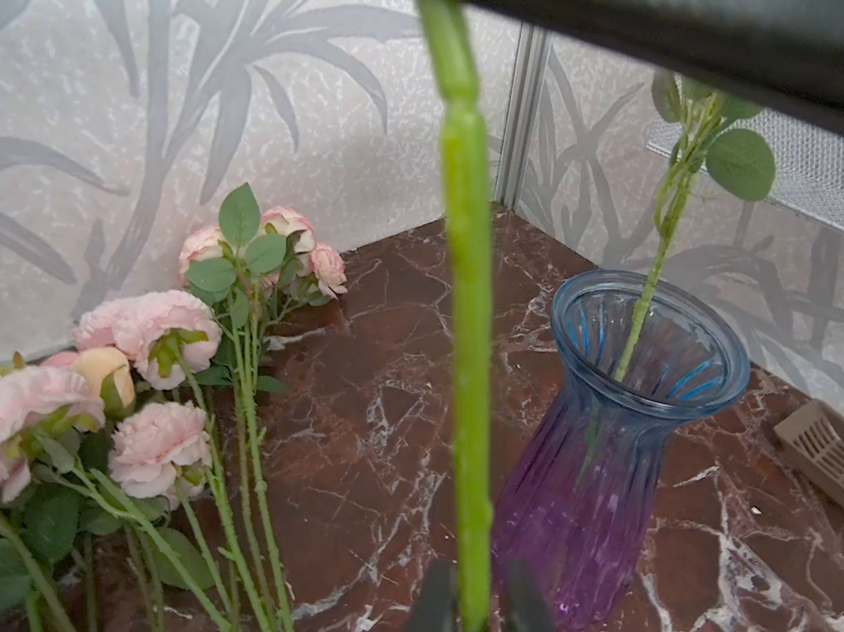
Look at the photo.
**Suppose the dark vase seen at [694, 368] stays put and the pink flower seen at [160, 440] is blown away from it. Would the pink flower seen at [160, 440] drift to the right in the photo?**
no

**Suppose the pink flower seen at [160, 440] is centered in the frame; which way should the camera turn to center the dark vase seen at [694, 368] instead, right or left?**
right

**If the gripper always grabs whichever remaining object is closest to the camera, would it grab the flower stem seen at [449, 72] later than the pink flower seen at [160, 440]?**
no

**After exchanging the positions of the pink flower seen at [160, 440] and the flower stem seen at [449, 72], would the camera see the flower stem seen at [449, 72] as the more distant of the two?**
yes

